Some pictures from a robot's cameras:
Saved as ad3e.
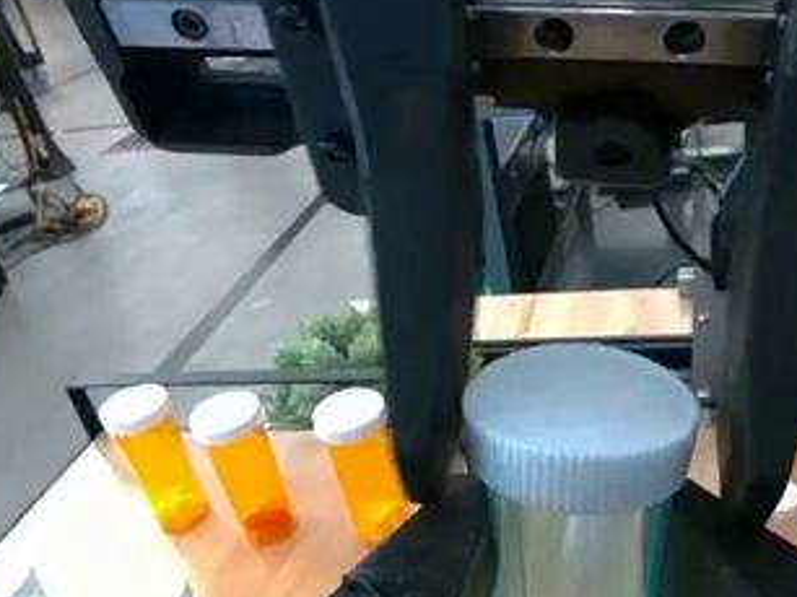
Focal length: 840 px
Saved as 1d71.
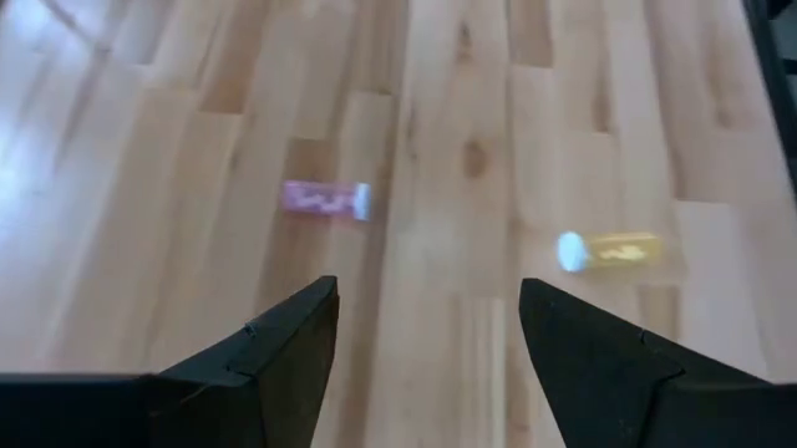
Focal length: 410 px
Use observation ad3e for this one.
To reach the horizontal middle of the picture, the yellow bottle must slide right.
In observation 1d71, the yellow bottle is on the right.
